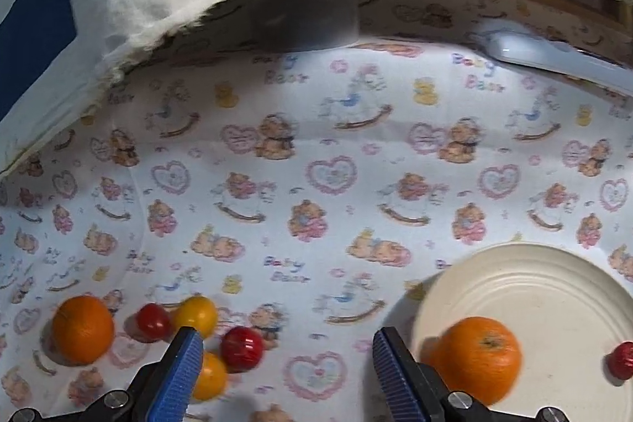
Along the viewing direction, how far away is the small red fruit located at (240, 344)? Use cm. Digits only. 18.6
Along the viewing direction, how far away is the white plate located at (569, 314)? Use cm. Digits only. 17.4
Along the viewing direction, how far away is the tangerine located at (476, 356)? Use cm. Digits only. 13.5
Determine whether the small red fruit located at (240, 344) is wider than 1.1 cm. Yes
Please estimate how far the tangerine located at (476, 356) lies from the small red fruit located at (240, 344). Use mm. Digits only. 127
